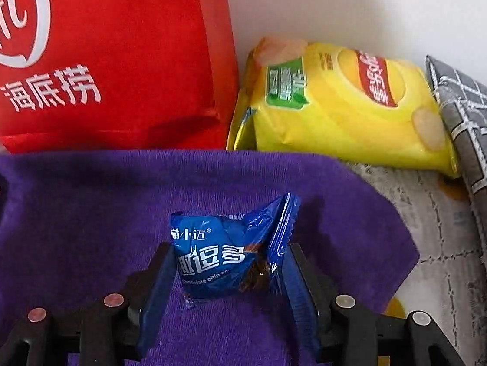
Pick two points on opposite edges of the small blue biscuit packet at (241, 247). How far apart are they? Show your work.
Real size ≈ 4.8 cm
Opposite edges: (177, 258), (288, 239)
Size in pixels = √((288 - 177)² + (258 - 239)²) = 113 px
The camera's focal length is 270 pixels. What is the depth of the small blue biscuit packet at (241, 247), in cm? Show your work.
Distance from the camera = focal length × real size / size in pixels = 270 × 4.8 / 113 = 11.5 cm
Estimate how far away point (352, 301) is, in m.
0.07
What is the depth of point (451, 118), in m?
0.14
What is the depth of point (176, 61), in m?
0.11
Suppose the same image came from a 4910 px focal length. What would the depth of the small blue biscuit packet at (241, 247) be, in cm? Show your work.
Distance from the camera = focal length × real size / size in pixels = 4910 × 4.8 / 113 = 208.6 cm
